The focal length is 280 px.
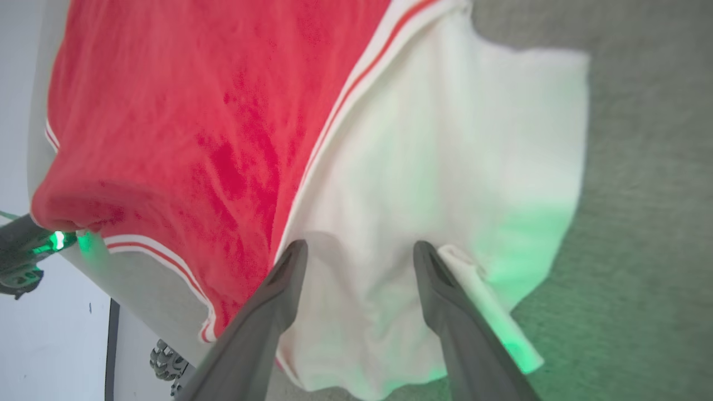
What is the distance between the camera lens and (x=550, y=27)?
7.8 centimetres

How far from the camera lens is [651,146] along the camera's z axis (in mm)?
71

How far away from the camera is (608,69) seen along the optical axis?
0.243ft

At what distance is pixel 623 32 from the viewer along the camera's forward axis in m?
0.071
